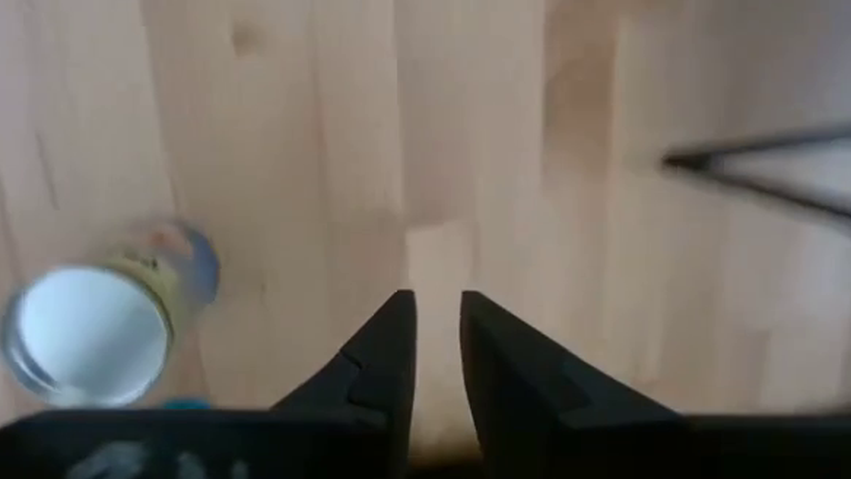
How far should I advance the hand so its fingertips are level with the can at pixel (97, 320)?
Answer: 79mm
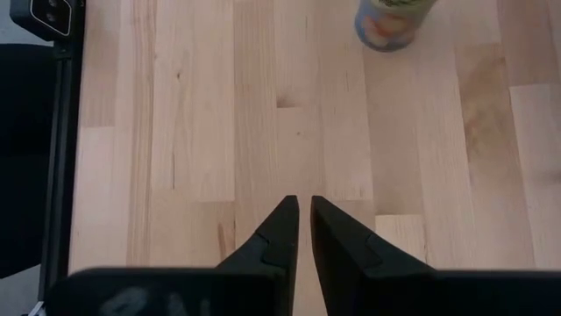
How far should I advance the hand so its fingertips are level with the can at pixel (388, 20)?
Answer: 180mm
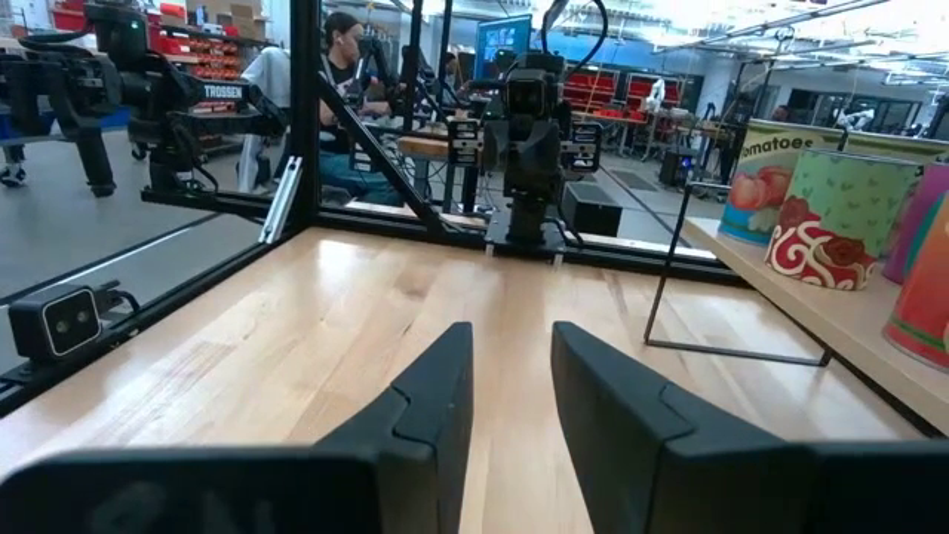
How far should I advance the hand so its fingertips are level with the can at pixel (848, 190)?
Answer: 199mm
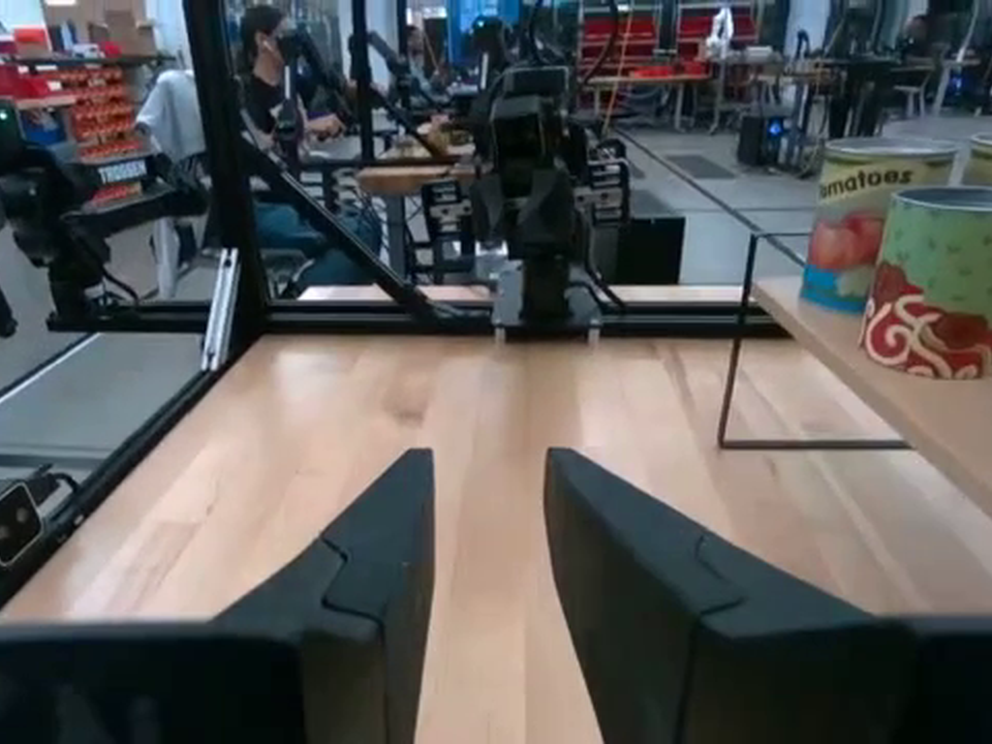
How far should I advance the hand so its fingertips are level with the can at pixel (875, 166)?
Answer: 297mm
